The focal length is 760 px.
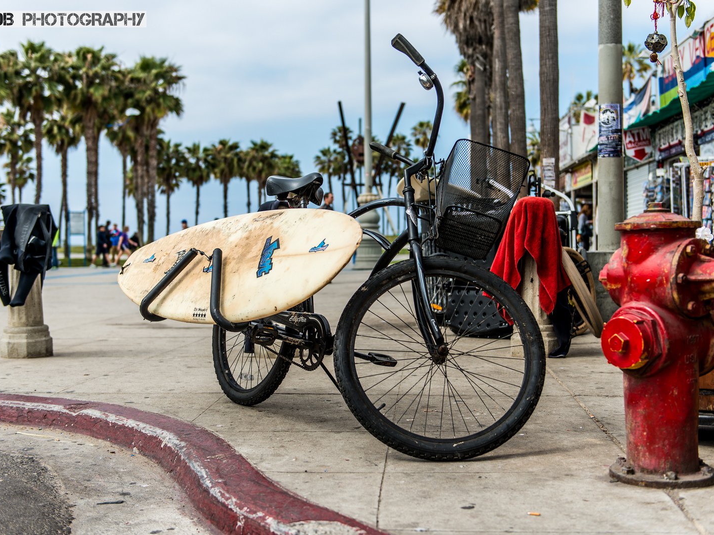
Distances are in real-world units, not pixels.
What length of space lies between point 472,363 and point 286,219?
2.28 meters

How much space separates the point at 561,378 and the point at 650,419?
7.97 feet

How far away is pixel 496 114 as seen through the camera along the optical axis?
2216cm

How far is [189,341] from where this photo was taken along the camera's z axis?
25.1 feet

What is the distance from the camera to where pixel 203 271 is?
13.1ft

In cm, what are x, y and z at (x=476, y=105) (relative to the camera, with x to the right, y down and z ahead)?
(425, -576, 2706)

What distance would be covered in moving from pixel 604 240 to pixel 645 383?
17.0 ft

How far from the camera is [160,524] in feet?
9.55

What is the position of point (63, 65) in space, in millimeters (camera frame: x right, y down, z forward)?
(-15790, -10877, 41539)

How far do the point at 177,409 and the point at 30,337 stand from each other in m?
2.72

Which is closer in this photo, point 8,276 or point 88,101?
point 8,276

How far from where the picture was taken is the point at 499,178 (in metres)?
3.66

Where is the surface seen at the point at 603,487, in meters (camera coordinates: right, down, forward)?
(0.94, 0.83, 2.88)

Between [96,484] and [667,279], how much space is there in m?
2.55

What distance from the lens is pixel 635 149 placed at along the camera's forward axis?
808 inches

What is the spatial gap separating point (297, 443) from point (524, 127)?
46.5 ft

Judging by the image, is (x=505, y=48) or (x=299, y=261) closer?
(x=299, y=261)

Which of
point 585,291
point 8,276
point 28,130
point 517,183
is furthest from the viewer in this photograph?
point 28,130

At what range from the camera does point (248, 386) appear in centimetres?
465

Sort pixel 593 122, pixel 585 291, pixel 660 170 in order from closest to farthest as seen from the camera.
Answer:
pixel 585 291 → pixel 660 170 → pixel 593 122

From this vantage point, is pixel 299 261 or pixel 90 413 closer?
pixel 299 261

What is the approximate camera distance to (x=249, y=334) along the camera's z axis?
4098 mm

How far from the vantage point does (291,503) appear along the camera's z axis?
2.72m
